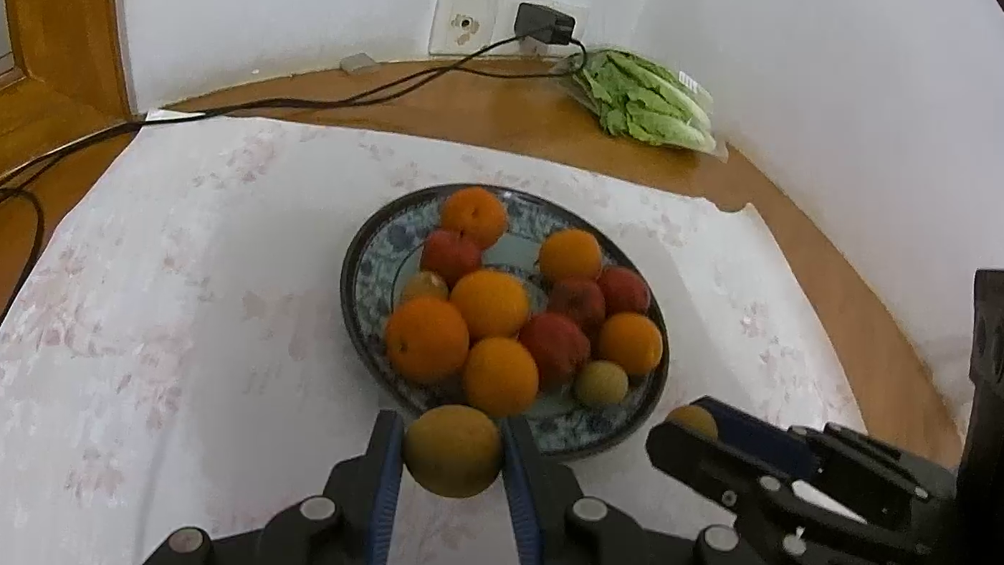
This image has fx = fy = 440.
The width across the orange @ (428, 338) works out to 33 millimeters.
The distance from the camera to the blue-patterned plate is 228 millimeters.
